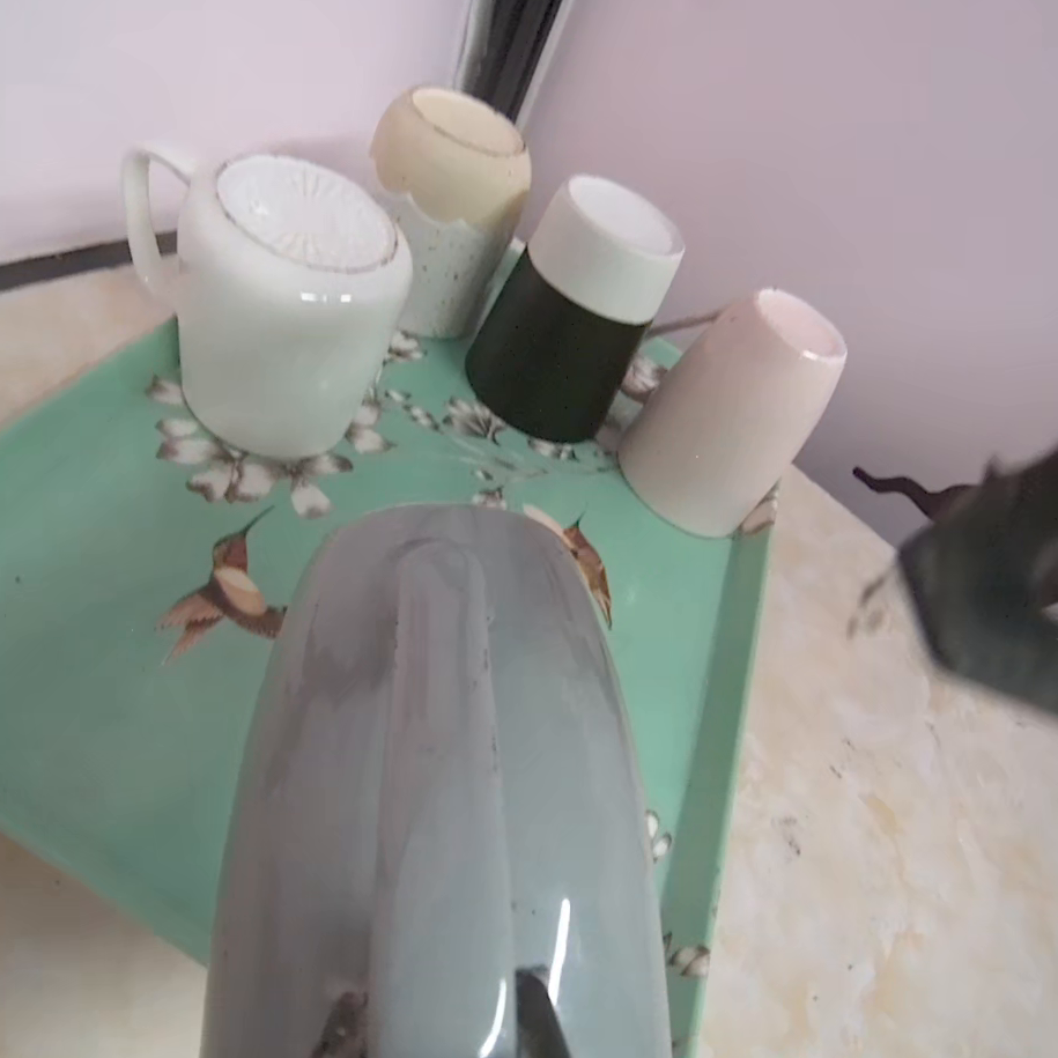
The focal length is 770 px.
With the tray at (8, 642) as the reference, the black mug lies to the right in the picture.
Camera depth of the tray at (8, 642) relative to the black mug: closer.
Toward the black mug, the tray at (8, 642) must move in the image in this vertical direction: up.
